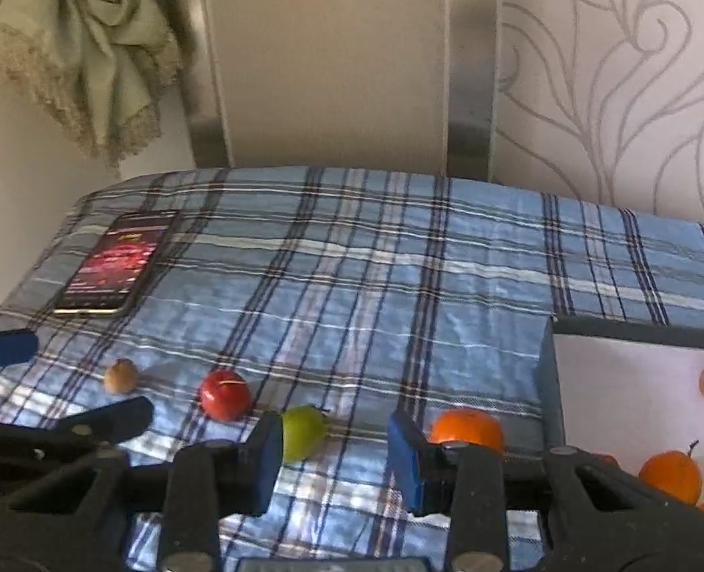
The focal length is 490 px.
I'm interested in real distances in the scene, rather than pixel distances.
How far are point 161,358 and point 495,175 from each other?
1.558 feet

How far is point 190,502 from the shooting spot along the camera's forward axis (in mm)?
69

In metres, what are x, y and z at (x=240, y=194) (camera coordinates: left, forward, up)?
(0.114, 0.496, 0.095)

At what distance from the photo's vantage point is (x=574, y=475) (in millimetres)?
76

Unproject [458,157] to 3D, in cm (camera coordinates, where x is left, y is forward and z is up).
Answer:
(-12.3, 55.2, 14.9)

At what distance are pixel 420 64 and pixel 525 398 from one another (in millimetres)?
384

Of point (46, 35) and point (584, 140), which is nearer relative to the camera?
point (46, 35)

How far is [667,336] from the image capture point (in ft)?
0.919

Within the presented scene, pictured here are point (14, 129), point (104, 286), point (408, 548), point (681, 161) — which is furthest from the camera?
point (681, 161)

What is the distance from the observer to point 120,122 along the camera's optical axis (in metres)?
0.530

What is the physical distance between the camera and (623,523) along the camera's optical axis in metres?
0.059

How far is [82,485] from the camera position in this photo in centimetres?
7.1

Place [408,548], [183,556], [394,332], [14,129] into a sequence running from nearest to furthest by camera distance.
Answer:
[183,556]
[408,548]
[394,332]
[14,129]

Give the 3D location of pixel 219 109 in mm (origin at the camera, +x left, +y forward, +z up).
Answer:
(170, 597, 230)

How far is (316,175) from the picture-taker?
1.605 ft

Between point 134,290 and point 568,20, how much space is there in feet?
1.761

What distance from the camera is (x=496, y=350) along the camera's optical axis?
0.326 meters

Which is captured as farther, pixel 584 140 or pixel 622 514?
pixel 584 140

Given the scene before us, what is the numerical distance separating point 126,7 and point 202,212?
0.862 feet

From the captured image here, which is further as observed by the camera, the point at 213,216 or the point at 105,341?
the point at 213,216

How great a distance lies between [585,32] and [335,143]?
337 millimetres

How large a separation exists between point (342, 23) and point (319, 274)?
0.302 meters

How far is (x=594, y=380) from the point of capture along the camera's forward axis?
11.35 inches
